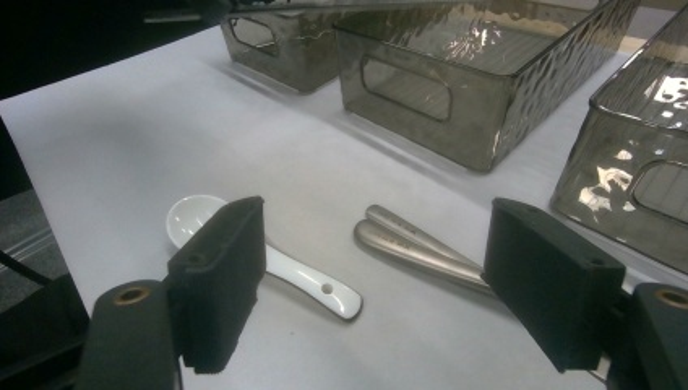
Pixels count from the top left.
From this vantage point, how far off is point x=460, y=169? Round it. Answer: 26cm
Measure the straight-line distance from point x=425, y=242 to point x=369, y=91. Round it. Answer: 14cm
Need the closer of point x=425, y=242 and point x=369, y=91 to the camera. Answer: point x=425, y=242
